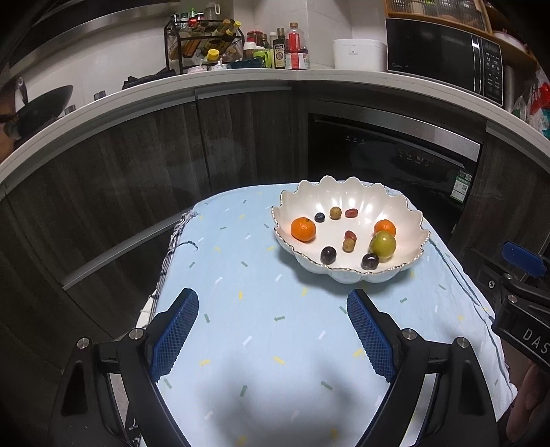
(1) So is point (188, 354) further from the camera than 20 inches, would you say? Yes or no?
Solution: No
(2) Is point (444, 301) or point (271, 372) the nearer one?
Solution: Point (271, 372)
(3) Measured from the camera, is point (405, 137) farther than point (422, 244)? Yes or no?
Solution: Yes
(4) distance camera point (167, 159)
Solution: 19.2 inches
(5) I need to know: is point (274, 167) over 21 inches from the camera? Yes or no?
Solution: Yes
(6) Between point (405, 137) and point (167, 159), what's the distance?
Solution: 26.0 inches
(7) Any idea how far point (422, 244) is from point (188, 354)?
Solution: 15.0 inches
